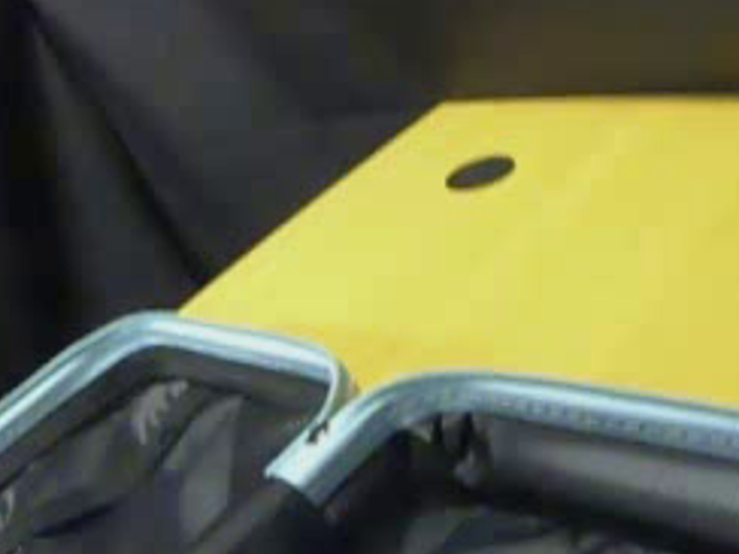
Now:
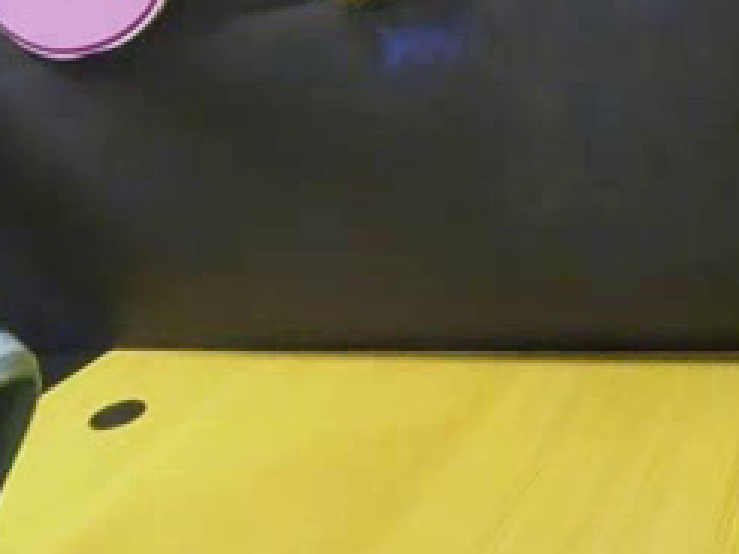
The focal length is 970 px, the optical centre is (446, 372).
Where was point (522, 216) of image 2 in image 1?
out of view
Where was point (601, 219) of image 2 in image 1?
out of view
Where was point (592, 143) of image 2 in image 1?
out of view
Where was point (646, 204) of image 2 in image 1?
out of view
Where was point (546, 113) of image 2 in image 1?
out of view
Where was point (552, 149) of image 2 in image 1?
out of view
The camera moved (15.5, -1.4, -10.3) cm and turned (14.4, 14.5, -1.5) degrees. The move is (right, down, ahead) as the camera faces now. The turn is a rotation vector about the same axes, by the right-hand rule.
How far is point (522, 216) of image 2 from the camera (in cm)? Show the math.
Match in image 1: out of view, so can't triangulate
Estimated depth: about 70.8 cm
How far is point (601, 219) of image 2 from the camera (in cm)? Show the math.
Match in image 1: out of view, so can't triangulate
Estimated depth: about 69.2 cm
